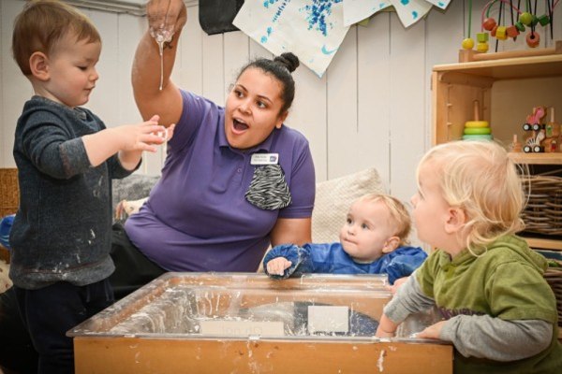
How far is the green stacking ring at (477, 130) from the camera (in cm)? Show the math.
Endpoints: (463, 131), (491, 131)
Real size ~ 9.2 cm
Apparent size = 491 - 463 = 28 px
Focal length ~ 610 px
Depth = focal length * real size / apparent size = 610 * 9.2 / 28 = 200.4 cm
